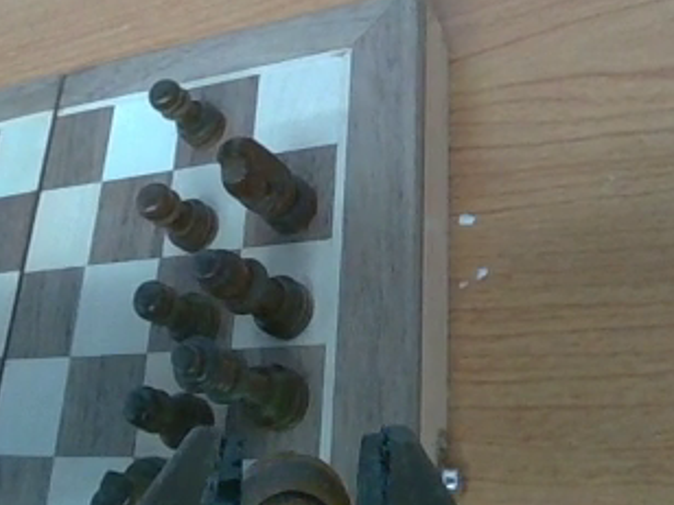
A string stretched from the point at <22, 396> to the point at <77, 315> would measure 0.031 m.
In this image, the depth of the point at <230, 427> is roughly 0.240 m.
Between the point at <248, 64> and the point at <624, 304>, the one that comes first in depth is the point at <624, 304>.
